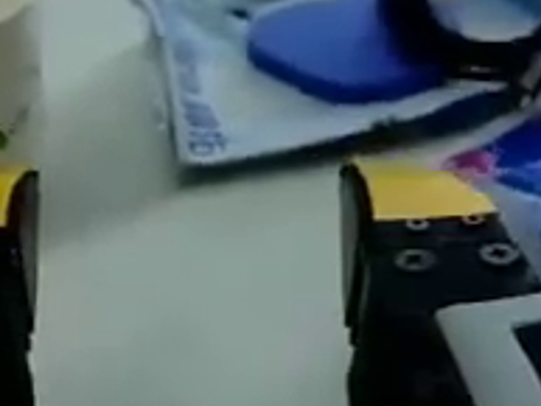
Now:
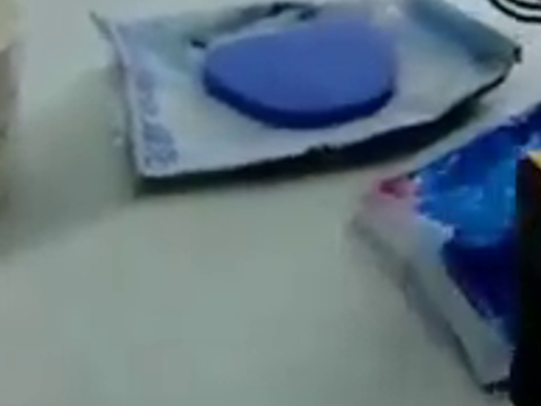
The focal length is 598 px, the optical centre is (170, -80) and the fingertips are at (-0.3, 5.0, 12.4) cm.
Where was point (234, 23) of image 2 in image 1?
out of view
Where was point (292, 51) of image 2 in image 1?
[345, 18]
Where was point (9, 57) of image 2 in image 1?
[24, 26]
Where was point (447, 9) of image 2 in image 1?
out of view
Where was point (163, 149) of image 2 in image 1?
[209, 133]
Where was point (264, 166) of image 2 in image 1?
[324, 146]
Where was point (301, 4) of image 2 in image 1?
out of view
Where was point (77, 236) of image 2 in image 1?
[117, 232]
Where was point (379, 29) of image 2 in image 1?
out of view
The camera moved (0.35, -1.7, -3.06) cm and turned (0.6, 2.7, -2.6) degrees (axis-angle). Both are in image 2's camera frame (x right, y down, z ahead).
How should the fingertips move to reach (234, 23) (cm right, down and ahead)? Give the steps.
In image 1: out of view, so can't triangulate
Depth ≈ 33.5 cm
Right of the camera = (x − centre x) × depth / focal length = (234 − 170) × 33.5 / 598 = 3.6 cm
Down from the camera = (y − centre y) × depth / focal length = (23 − (-80)) × 33.5 / 598 = 5.8 cm
From the fingertips = (right, down, depth) − fingertips = (3.6, 5.8, 33.5) − (-0.3, 5.0, 12.4) = (3.9, 0.8, 21.1) cm
Between the fingers? no
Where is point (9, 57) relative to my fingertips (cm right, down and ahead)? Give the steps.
In image 1: (24, 26)
Lens distortion: too large to triangulate
Depth ≈ 20.1 cm
Right of the camera ≈ -5.7 cm
Down from the camera ≈ 4.8 cm
From the fingertips = (right, down, depth) − fingertips = (-5.7, 4.8, 20.1) − (-0.3, 5.0, 12.4) = (-5.4, -0.2, 7.7) cm
Between the fingers? no
